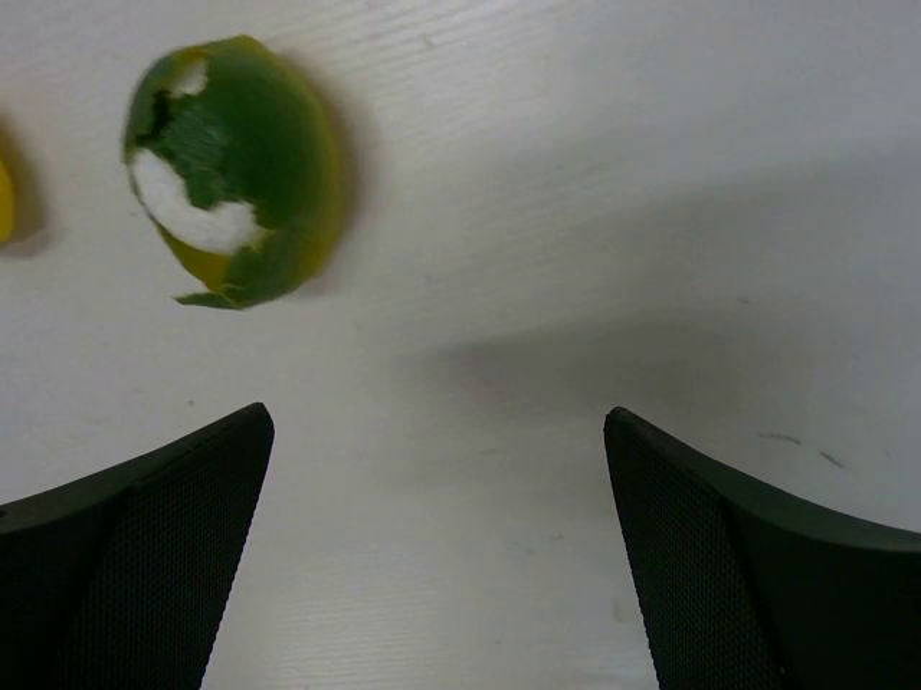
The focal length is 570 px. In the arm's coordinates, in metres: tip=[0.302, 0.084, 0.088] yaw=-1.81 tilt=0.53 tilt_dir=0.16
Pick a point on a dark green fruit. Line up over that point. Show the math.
Dark green fruit: at (238, 173)
Spot straight below the gripper: (489, 320)
Error right in the image ≈ -0.063 m
Error up in the image ≈ 0.059 m
Image right, in the arm's axes = (cos(yaw), sin(yaw)) = (cos(-1.81), sin(-1.81)) = (-0.237, -0.972)
Image up, in the arm's axes = (-sin(yaw), cos(yaw)) = (0.972, -0.237)
Move = error right × image right + error up × image up = -0.063 × (-0.237, -0.972) + 0.059 × (0.972, -0.237) = (0.072, 0.047) m
Target = tip + move = (0.302, 0.084) + (0.072, 0.047) = (0.374, 0.131) m
Distance to move = √(0.072² + 0.047²) = 0.086 m
Lined up before moving (within 0.02 m)? 0.086 ≥ 0.02, so no
